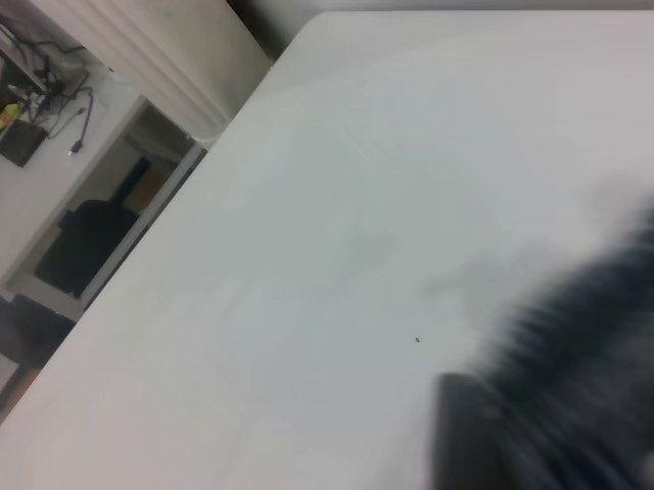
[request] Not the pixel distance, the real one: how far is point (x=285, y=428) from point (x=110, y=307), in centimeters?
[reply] ~29.5 cm
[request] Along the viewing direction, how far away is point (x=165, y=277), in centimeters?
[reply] ~55.6 cm
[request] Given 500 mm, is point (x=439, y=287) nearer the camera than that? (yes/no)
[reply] Yes
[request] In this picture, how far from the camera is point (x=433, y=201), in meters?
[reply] ~0.382 m
